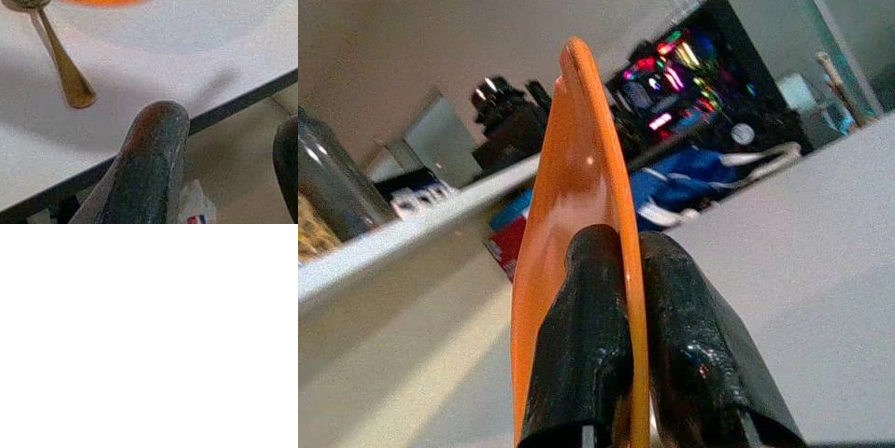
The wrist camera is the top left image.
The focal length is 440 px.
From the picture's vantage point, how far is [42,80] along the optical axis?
31.8cm

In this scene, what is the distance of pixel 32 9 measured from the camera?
0.378 metres

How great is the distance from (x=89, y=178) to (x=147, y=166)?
196 millimetres

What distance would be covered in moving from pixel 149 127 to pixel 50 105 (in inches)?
8.83

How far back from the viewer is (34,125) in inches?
11.44

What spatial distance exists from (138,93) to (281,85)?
0.100 m

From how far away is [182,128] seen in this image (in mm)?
96

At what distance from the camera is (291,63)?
1.021 ft

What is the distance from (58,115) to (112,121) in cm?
3.6

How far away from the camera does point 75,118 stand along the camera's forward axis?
0.292 metres

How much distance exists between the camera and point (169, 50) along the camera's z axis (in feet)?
1.085

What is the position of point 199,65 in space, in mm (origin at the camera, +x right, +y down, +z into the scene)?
(37, -34, 317)

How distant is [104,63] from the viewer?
1.071 feet

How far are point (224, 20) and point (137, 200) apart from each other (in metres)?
0.306

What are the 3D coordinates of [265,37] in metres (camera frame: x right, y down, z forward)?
(0.090, -0.058, 0.334)

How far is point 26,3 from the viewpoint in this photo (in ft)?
1.250

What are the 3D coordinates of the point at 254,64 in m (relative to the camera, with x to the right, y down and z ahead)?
(0.077, -0.035, 0.314)
